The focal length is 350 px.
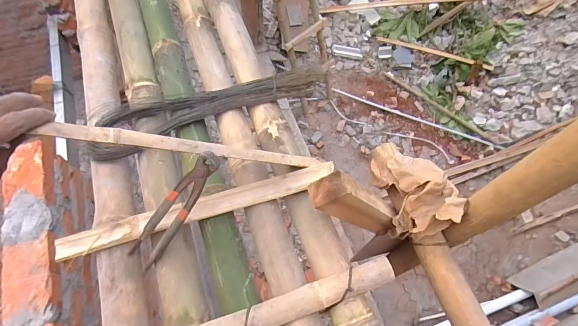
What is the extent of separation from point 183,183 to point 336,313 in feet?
0.941

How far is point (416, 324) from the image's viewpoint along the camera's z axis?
2.528 m

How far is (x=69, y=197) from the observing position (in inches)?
31.10

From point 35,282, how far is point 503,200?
0.801 metres

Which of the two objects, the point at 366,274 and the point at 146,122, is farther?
the point at 146,122

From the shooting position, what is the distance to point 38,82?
1.113 metres

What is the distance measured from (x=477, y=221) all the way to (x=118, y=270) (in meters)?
0.574

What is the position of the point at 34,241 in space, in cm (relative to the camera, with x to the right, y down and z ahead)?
(-48.4, 14.8, 65.6)

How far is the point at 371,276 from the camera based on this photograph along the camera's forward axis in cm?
49.3

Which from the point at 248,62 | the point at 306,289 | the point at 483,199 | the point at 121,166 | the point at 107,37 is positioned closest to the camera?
the point at 306,289

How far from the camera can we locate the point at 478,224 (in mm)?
570

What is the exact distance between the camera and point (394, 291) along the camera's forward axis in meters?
2.571

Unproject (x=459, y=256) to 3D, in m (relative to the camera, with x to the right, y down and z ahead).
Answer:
(1.271, 0.698, 2.575)

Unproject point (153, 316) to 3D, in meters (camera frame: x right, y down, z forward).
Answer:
(-0.204, 0.232, 0.521)

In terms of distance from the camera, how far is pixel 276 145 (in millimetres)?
614

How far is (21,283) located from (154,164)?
0.332 meters

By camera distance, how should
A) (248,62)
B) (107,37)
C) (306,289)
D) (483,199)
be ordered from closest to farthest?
(306,289), (483,199), (248,62), (107,37)

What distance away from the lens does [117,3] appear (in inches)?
29.60

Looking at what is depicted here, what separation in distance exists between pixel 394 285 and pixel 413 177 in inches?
86.70

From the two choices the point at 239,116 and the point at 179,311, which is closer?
the point at 179,311

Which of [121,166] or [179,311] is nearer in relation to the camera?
[179,311]

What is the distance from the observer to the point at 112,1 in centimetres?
76.9

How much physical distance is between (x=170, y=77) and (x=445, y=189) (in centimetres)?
55.3
